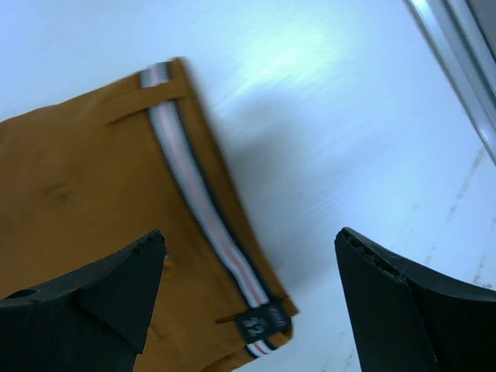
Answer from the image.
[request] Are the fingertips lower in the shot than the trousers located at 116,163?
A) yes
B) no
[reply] A
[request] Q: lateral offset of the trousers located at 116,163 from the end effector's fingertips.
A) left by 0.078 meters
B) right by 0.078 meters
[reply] A
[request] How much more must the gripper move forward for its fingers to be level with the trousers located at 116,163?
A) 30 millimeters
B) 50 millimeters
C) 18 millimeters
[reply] B
